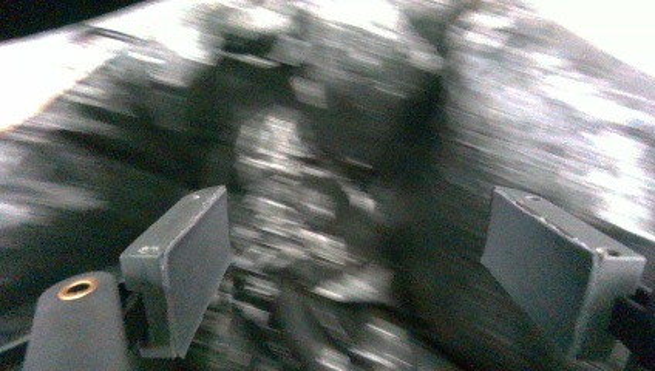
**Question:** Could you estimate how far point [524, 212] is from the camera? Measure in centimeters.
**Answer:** 8.0 cm.

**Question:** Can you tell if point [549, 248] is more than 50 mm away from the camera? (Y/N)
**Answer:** Y.

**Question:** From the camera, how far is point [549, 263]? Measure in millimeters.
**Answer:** 72 mm.

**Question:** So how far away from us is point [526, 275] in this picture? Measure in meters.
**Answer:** 0.080 m.

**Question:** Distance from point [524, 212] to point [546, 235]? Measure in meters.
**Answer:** 0.008 m.

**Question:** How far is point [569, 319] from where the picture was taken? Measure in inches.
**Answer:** 2.6 in.

